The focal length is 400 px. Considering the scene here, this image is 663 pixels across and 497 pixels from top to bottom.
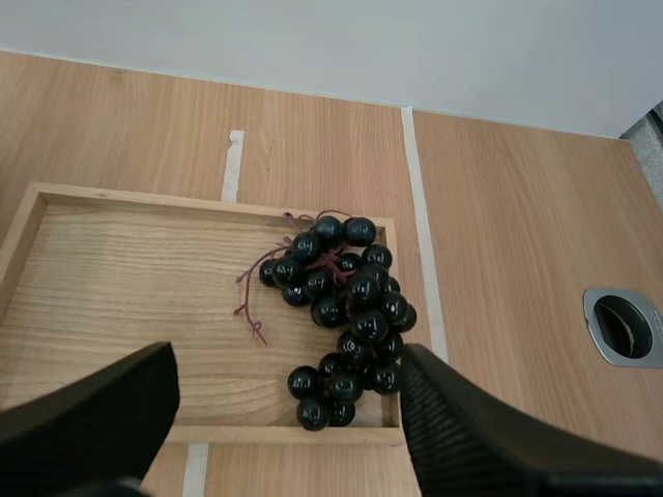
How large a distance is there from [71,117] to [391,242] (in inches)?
11.05

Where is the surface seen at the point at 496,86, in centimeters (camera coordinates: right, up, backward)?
(15.8, 16.2, -38.7)

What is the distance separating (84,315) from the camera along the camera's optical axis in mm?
253

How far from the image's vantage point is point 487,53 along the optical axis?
355 millimetres

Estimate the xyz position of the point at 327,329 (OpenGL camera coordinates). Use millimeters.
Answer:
(-4, -54, -279)

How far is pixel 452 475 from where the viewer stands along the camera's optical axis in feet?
0.252

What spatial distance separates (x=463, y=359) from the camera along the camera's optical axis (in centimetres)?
29.8

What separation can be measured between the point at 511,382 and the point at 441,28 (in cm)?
29.0

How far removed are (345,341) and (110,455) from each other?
162mm

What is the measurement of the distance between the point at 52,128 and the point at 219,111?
13.3 centimetres

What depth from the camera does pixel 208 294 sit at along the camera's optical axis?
0.275 metres

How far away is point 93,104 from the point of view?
33.8cm

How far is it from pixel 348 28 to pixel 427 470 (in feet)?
1.114

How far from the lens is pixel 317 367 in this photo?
26.6cm

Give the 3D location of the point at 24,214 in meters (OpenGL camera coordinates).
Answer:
(-0.202, 0.025, -0.259)

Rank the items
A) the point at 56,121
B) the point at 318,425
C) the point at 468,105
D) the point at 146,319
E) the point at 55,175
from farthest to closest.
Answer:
the point at 468,105
the point at 56,121
the point at 55,175
the point at 146,319
the point at 318,425

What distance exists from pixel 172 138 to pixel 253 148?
0.068 metres

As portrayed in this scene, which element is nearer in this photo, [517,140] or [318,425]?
[318,425]

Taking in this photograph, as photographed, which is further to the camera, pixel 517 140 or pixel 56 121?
pixel 517 140

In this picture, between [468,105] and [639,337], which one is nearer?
[639,337]

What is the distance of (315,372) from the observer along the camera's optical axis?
245mm

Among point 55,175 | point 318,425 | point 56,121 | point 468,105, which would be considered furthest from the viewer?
point 468,105

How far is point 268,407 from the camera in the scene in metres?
0.249
